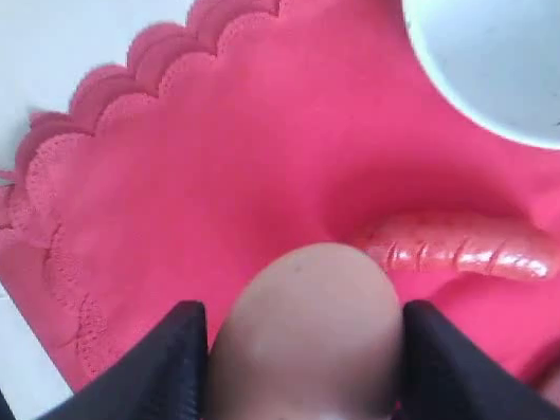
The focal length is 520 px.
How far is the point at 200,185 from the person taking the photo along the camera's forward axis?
0.264m

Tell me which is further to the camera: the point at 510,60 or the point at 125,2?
the point at 125,2

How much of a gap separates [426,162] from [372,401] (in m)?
0.173

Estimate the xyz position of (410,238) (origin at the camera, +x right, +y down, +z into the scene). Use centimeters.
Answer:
(5.8, 1.3, 22.9)

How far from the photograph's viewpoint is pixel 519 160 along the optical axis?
0.814 feet

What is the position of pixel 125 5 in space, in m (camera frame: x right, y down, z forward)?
(-0.080, -0.106, 0.272)

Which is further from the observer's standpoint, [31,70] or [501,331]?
[31,70]

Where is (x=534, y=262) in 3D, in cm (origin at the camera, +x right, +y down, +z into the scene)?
(11.2, 2.3, 22.9)

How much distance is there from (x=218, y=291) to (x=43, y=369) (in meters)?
0.098

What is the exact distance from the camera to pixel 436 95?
0.829ft

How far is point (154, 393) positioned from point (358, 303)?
42mm

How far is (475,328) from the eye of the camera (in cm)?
25.0

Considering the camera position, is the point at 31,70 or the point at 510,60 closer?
the point at 510,60

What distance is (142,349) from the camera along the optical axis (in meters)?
0.094

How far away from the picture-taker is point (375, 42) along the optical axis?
0.840ft

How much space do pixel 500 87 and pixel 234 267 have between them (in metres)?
0.155

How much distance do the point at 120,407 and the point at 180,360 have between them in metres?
0.021

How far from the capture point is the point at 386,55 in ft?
0.838

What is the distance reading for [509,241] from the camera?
0.226 m

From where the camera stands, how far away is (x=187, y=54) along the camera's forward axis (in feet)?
0.872
